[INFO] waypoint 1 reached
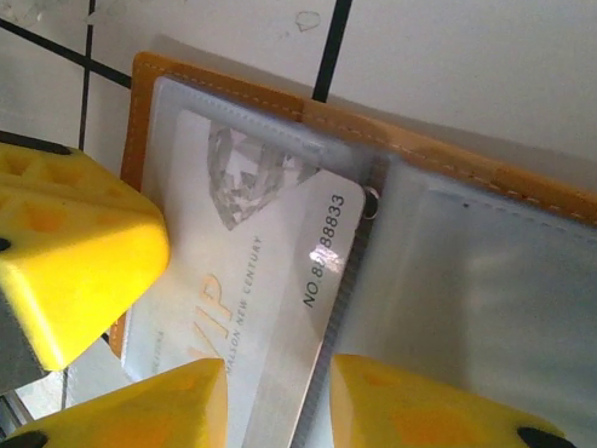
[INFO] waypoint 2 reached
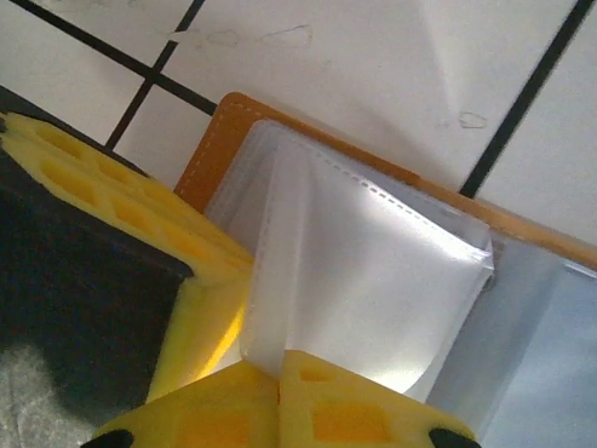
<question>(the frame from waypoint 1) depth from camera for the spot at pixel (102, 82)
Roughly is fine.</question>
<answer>16 cm</answer>
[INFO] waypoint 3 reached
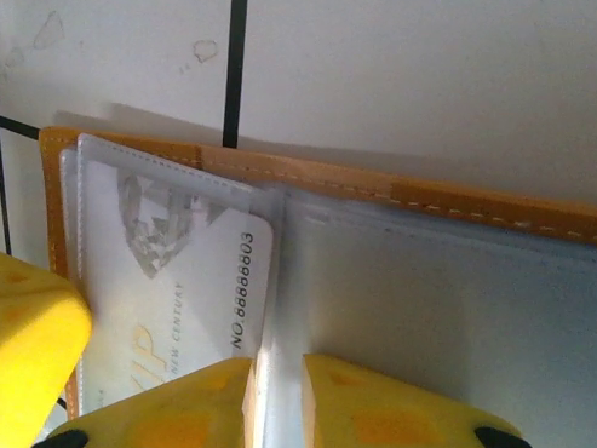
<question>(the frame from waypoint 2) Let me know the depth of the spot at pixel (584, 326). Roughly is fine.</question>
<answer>11 cm</answer>
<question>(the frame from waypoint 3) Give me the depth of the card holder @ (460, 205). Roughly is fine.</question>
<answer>7 cm</answer>
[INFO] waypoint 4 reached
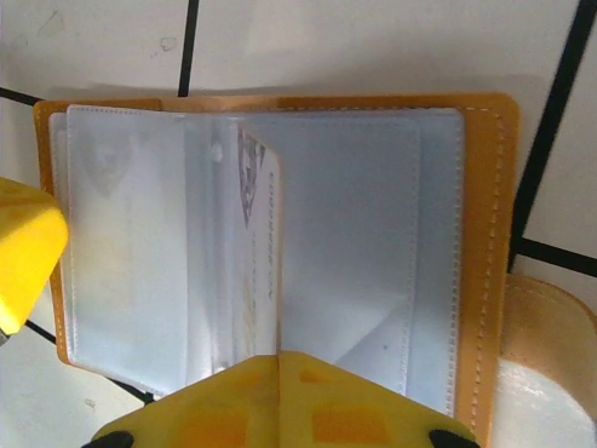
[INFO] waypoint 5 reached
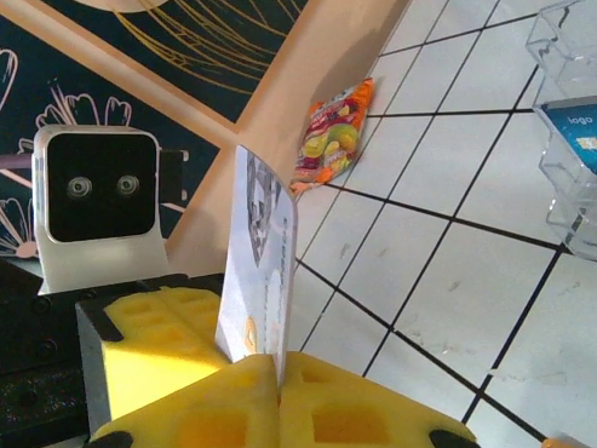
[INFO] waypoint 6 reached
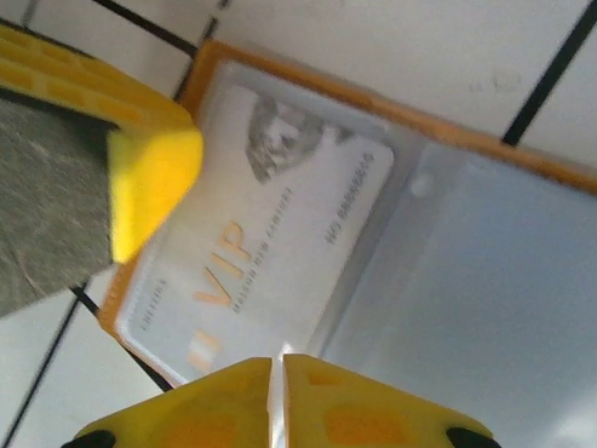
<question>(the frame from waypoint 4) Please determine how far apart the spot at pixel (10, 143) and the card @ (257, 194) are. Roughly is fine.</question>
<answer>13 cm</answer>
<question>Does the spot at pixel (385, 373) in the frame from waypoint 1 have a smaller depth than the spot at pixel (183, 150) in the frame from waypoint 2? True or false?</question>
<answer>True</answer>
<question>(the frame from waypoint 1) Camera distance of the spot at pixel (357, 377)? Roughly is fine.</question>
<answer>8 cm</answer>
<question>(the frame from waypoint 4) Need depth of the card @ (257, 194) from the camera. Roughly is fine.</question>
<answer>13 cm</answer>
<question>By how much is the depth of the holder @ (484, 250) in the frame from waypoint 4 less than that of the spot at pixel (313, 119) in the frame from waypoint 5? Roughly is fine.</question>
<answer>54 cm</answer>
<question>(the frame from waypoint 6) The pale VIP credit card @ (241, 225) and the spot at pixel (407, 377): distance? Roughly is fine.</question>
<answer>6 cm</answer>
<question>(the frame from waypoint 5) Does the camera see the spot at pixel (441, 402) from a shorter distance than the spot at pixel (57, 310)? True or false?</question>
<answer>False</answer>
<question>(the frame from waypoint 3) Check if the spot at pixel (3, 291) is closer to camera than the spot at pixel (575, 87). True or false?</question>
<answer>False</answer>
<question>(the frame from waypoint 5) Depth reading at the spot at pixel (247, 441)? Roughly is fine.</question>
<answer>6 cm</answer>
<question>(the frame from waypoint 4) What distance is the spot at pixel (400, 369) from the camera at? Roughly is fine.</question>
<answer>12 cm</answer>
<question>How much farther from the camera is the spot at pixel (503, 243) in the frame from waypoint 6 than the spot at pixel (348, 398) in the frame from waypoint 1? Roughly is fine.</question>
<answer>3 cm</answer>
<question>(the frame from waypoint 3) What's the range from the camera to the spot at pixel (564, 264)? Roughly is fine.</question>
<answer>7 cm</answer>
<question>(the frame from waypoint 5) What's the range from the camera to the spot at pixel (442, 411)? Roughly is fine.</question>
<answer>31 cm</answer>
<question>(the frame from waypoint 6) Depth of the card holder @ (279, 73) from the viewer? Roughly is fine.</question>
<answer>14 cm</answer>
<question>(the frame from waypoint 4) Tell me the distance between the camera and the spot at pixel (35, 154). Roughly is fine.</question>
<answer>18 cm</answer>
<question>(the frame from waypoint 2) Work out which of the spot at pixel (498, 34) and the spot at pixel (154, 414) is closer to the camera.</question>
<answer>The spot at pixel (154, 414)</answer>
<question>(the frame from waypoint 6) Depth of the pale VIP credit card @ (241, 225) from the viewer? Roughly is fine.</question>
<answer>15 cm</answer>
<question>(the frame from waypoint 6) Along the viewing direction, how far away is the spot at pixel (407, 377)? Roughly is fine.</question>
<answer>12 cm</answer>
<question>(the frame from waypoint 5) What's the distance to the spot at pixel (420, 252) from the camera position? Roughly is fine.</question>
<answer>40 cm</answer>
